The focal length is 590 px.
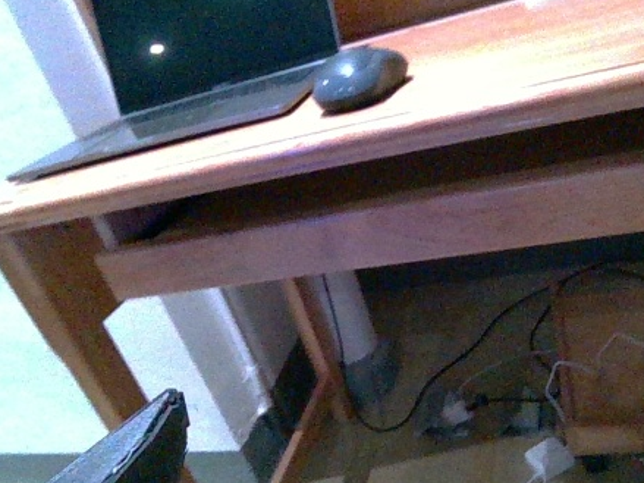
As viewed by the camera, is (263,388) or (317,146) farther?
(263,388)

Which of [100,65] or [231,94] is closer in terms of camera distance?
[231,94]

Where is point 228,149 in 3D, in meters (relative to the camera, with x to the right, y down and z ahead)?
(-0.070, -0.069, 0.455)

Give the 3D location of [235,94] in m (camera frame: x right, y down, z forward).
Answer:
(-0.088, -0.151, 0.627)

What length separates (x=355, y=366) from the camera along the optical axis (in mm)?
1369

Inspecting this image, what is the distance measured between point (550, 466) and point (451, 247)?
80.0 centimetres

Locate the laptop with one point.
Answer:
[198, 33]

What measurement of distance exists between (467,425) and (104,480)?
3.973 ft

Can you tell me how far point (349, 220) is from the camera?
416 millimetres

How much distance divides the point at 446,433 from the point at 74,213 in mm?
926

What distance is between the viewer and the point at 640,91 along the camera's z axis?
32.6cm

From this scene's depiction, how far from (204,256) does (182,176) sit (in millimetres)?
68

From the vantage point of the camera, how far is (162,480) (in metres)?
0.089

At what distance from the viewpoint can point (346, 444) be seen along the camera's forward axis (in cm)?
126.0

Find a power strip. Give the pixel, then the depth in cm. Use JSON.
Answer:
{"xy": [490, 408], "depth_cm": 119.9}

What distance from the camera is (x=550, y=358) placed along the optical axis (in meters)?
1.276

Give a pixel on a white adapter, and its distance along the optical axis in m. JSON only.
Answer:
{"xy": [544, 464], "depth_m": 1.013}

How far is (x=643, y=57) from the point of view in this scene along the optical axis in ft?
1.094

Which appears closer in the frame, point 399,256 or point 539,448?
point 399,256

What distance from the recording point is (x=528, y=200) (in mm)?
366

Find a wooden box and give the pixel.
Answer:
(622, 364)
